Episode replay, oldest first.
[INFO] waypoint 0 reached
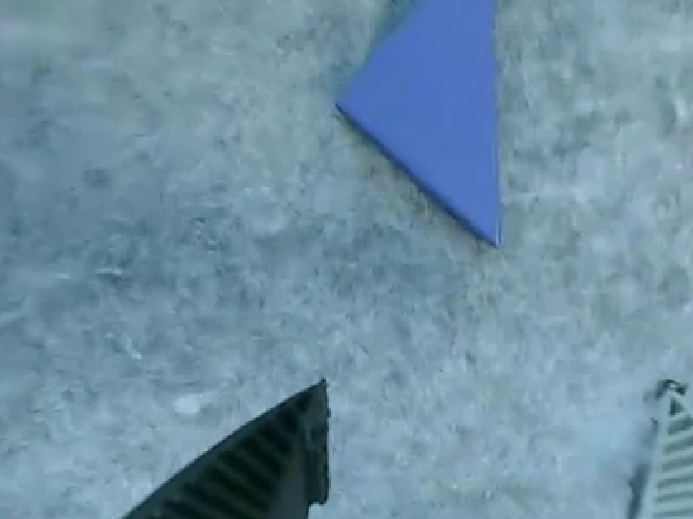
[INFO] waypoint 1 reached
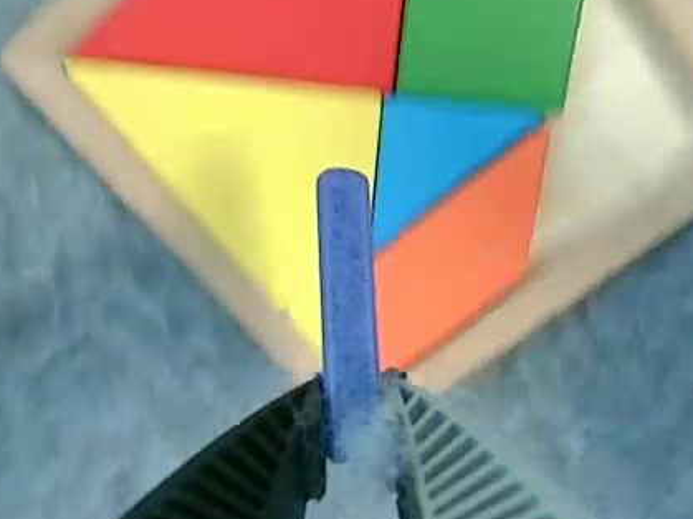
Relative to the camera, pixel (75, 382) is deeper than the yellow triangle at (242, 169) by 3.0 cm.
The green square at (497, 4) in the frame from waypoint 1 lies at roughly 15.3 cm from the camera.
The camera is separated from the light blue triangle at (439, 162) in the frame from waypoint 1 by 16.3 cm.
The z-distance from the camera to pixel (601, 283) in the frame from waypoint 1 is 17.8 cm.
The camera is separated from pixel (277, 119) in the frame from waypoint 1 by 16.4 cm.
